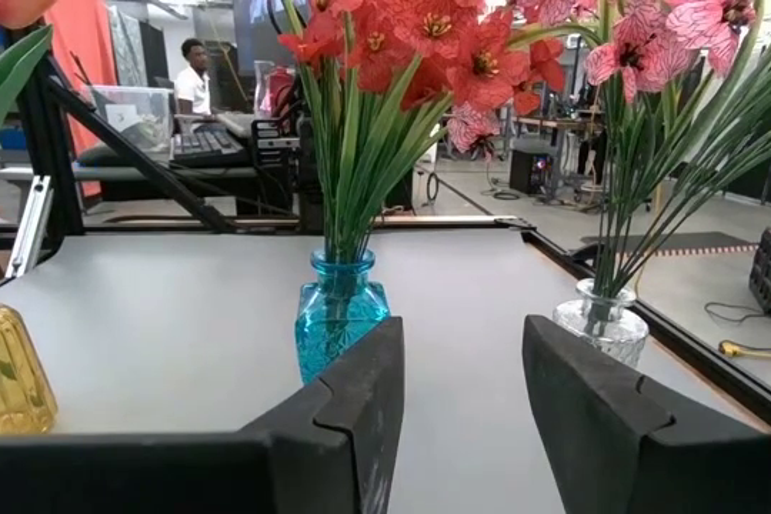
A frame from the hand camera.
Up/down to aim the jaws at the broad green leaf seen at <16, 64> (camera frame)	up
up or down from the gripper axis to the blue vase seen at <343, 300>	down
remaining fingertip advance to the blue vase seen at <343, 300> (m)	0.197
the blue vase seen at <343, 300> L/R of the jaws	left
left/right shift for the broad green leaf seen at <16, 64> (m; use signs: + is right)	-0.212
